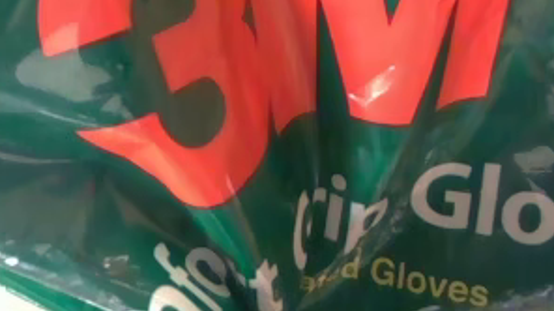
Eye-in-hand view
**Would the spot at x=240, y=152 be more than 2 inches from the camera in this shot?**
yes

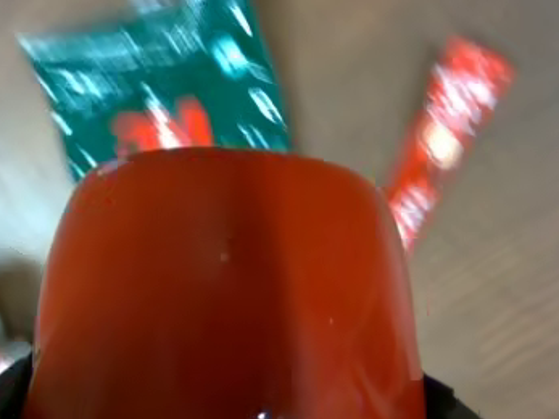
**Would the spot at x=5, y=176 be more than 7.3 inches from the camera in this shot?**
yes

